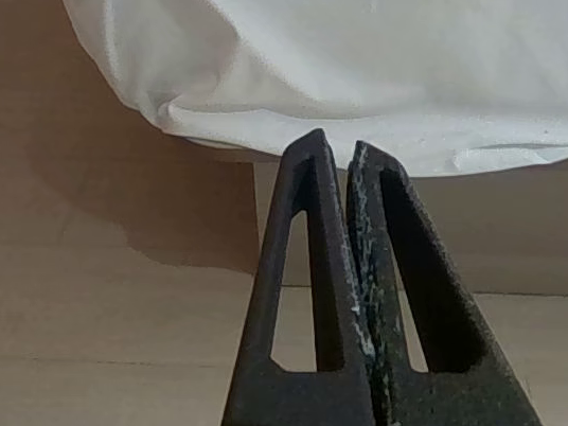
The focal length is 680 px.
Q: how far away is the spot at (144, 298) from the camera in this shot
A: Roughly 95.3 cm.
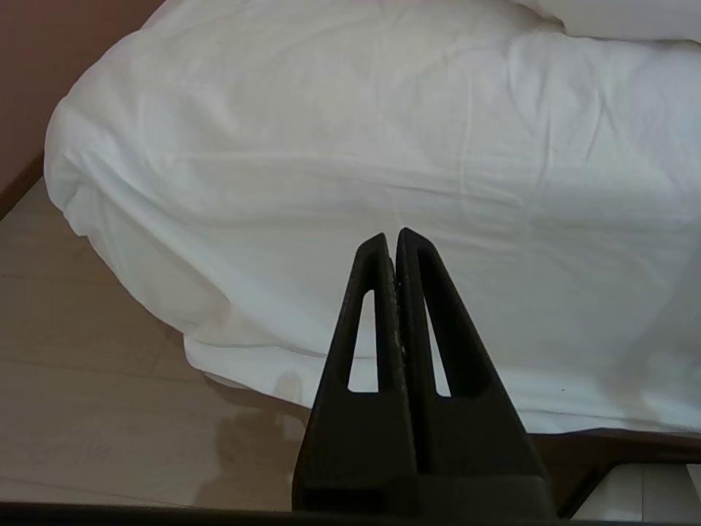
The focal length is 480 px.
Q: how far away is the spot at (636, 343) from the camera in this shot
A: Roughly 39.0 cm.
